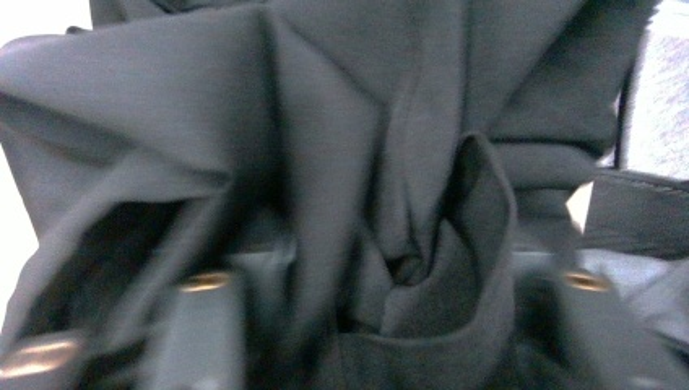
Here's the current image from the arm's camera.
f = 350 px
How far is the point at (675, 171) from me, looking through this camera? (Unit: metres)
0.830

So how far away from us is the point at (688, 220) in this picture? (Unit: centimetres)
28.0

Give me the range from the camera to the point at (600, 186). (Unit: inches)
11.6

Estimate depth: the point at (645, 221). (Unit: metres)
0.284

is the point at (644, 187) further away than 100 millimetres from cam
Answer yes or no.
yes

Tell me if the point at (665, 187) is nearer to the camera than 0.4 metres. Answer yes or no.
yes

